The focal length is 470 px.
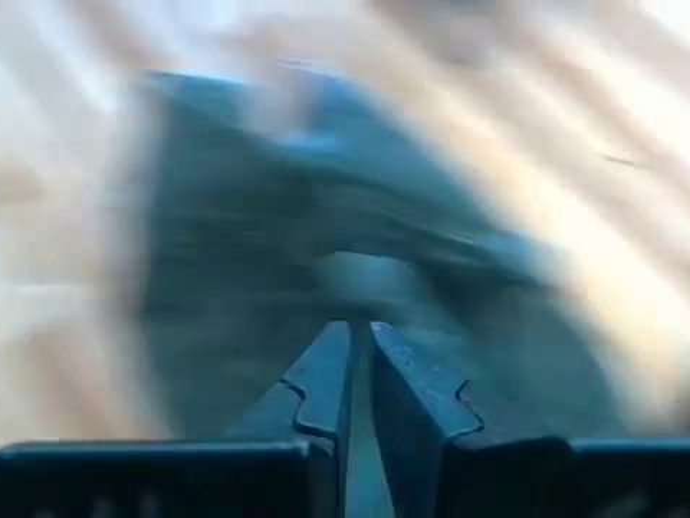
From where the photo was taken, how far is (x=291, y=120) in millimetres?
320

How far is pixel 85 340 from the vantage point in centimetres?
30.8

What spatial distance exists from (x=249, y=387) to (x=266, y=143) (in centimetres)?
16.2

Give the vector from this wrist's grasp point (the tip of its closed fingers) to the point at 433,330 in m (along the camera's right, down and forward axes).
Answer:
(0.049, 0.024, 0.175)

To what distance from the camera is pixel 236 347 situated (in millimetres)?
293

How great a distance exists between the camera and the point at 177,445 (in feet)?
0.11

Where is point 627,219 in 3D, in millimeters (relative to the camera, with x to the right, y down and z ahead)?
(171, -24, 290)

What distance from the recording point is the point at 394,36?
0.33 metres

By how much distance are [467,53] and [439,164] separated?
0.266ft

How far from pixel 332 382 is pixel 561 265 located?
0.833ft

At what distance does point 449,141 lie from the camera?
1.011 ft

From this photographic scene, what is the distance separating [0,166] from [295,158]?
23.3 centimetres

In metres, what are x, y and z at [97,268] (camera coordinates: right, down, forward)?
(-0.175, 0.007, 0.316)

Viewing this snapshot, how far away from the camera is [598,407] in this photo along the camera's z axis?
27.1 centimetres

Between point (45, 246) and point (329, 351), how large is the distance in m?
0.32

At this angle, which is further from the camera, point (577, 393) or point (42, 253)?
point (42, 253)

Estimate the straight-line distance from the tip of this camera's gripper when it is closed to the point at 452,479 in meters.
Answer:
0.05

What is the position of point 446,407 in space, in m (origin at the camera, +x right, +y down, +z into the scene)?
(0.014, 0.021, 0.066)

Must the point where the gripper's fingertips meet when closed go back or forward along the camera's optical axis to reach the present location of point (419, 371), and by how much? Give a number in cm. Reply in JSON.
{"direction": "back", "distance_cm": 3.1}

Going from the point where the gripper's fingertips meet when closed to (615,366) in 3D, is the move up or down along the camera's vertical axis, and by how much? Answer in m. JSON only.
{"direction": "down", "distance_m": 0.043}

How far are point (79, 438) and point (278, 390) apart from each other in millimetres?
299

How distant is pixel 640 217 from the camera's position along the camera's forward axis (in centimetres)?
29.0

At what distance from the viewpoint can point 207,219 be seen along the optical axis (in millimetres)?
310
